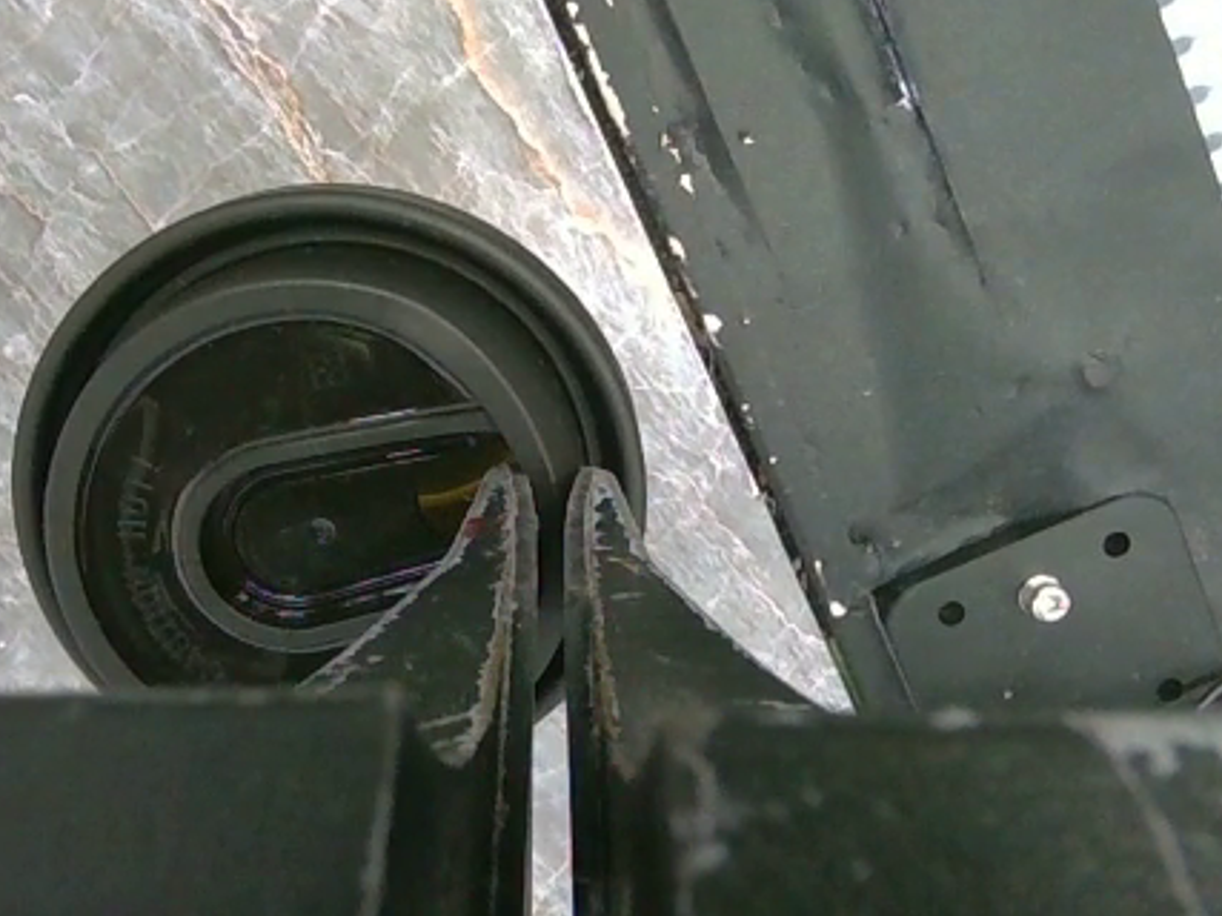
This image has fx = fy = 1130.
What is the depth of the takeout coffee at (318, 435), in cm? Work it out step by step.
True size: about 8.7 cm
Edge pixels: (17, 442), (638, 429)
Size in pixels = sqrt((638 - 17)^2 + (442 - 429)^2) = 621 px
Distance = focal length * true size / size in pixels = 1130 * 8.7 / 621 = 15.8 cm
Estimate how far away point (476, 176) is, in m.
0.245
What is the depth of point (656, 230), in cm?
24.8
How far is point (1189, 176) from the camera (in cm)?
24.2
